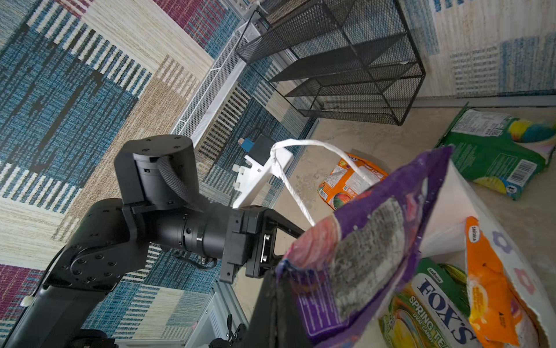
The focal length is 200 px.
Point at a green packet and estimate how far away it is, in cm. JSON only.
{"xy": [423, 322], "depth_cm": 27.2}
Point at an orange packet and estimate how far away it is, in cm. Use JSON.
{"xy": [489, 293], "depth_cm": 18.7}
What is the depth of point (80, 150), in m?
0.477
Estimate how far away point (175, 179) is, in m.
0.186
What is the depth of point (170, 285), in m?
0.677
